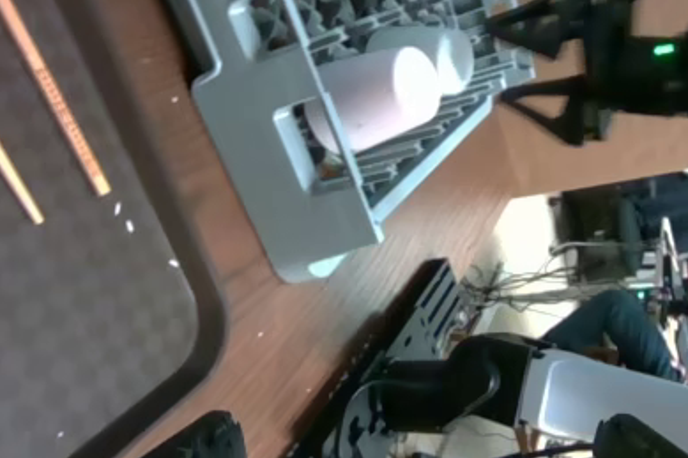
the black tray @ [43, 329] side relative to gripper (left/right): left
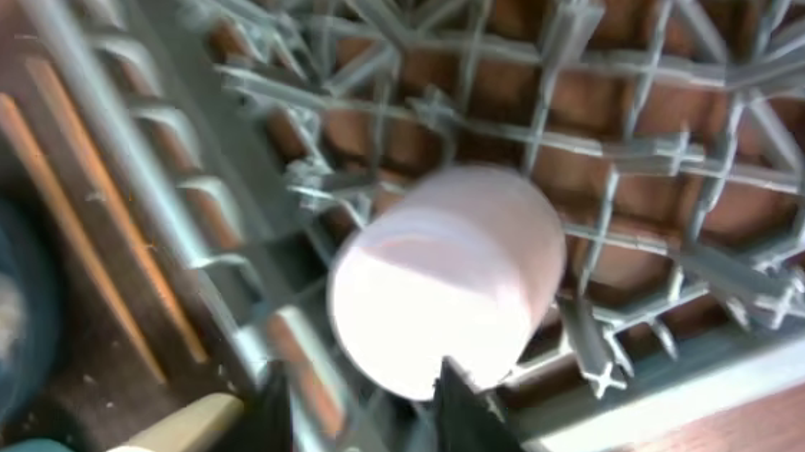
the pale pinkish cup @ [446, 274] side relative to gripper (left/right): right
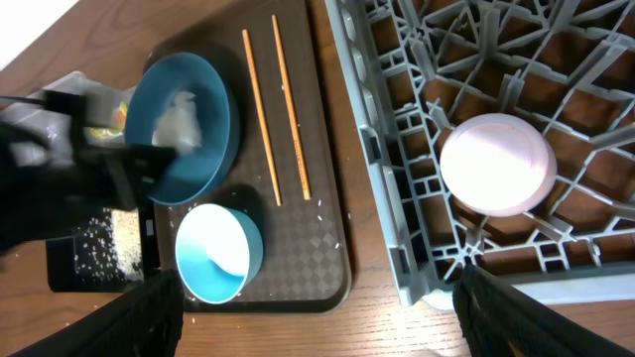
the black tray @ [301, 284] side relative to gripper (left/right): left
